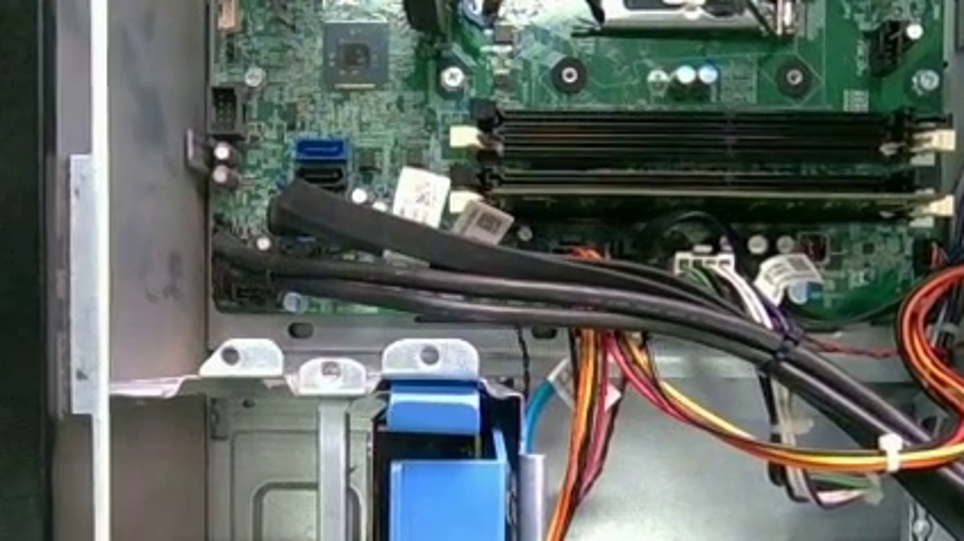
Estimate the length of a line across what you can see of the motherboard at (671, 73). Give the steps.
Physical size ≈ 24.5 cm
Edge pixels: (214, 73), (944, 73)
Apparent size = 944 - 214 = 730 px
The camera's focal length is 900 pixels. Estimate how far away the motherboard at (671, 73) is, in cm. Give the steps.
Distance from the camera = focal length * physical size / apparent size = 900 * 24.5 / 730 = 30.2 cm
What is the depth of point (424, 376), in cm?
16.2
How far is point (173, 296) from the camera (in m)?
0.268
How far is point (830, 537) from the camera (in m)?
0.319
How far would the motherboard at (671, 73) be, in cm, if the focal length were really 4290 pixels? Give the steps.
Distance from the camera = focal length * physical size / apparent size = 4290 * 24.5 / 730 = 144.0 cm
